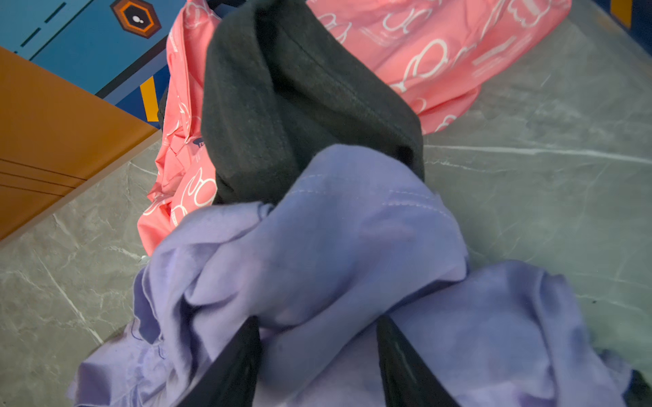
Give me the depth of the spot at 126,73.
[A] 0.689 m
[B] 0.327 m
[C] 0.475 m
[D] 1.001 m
[B] 0.327 m
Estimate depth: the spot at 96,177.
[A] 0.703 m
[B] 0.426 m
[B] 0.426 m
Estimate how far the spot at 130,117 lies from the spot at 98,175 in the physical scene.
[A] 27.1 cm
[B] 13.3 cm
[B] 13.3 cm
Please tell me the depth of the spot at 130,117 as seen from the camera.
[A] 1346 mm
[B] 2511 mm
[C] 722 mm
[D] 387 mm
[D] 387 mm
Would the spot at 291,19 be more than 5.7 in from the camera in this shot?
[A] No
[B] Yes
[A] No
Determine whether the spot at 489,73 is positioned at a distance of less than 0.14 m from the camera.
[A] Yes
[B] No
[B] No
